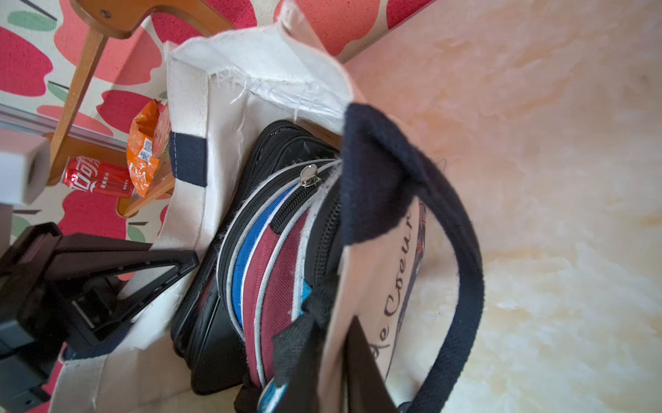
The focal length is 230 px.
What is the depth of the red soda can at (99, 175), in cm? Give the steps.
True span ≈ 6.2 cm
Edge pixels: (96, 192), (102, 162)
Span in the image = sqrt((102 - 96)^2 + (192 - 162)^2) = 31 px
Distance = focal length * true span / span in the image = 230 * 6.2 / 31 = 46.0 cm
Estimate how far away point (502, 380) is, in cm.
21.6
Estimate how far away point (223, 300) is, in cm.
17.4
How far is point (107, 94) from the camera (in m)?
0.507
